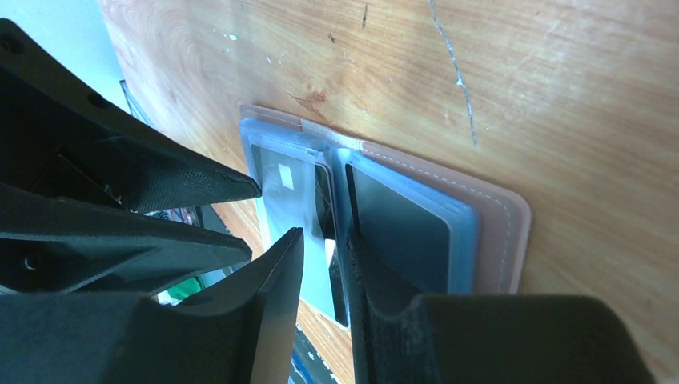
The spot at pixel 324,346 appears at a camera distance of 245 mm.
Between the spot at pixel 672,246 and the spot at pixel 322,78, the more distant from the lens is the spot at pixel 322,78.
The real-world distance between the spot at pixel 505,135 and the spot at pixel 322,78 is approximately 74 mm.
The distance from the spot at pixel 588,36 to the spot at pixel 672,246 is 41 mm.
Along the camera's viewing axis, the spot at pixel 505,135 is 80 mm out.
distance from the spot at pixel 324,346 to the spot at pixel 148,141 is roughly 179 mm
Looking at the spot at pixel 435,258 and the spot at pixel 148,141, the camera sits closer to the spot at pixel 435,258.
